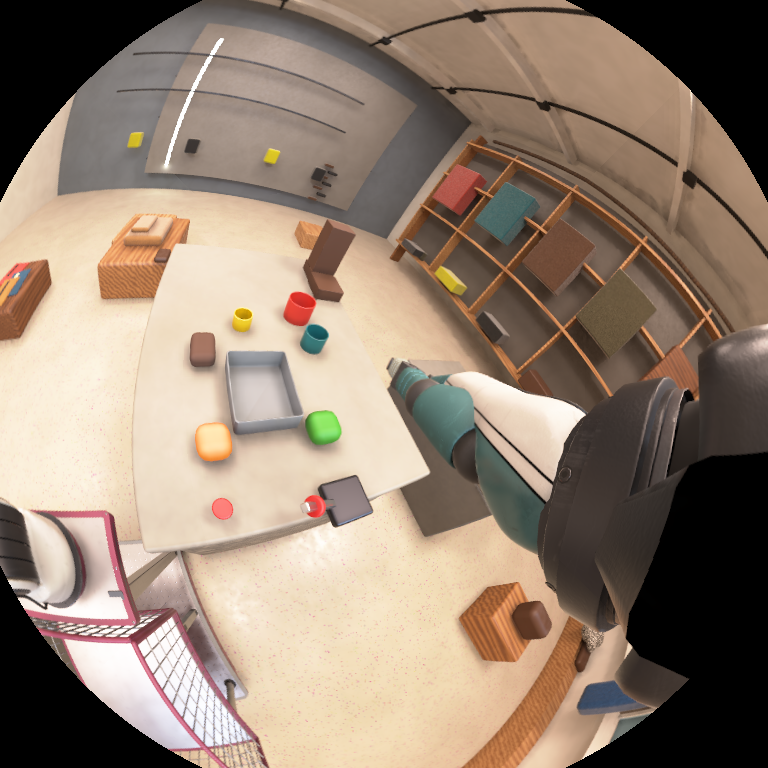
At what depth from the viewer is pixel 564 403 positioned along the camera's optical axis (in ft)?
0.213

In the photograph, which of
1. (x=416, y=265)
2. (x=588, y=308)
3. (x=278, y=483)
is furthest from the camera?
(x=416, y=265)

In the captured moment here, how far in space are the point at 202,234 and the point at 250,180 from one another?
7.181ft

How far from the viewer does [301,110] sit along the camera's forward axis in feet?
7.948

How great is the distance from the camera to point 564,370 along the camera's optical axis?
8.995ft

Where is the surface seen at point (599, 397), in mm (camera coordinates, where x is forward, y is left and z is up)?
(2380, -2670, -167)

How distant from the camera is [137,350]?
1128 mm

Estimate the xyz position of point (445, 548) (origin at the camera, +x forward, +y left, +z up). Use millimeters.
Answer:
(1491, -428, -1144)

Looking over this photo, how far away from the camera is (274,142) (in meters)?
2.784

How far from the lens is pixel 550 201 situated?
2487 mm

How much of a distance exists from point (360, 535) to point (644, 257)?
4136 mm

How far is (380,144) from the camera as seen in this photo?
11.704ft

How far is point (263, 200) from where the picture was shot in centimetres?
381.4

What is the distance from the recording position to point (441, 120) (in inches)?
134.06

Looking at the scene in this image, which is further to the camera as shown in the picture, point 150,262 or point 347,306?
point 347,306

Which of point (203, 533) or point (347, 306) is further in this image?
point (347, 306)

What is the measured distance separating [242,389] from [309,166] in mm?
5223

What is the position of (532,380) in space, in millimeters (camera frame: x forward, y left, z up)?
(2691, -1764, 42)

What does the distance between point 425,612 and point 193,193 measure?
6.310 metres

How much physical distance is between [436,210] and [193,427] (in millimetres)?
5187

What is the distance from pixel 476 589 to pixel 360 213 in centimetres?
673.6

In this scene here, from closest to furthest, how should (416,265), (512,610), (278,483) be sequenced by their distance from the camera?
(278,483), (512,610), (416,265)
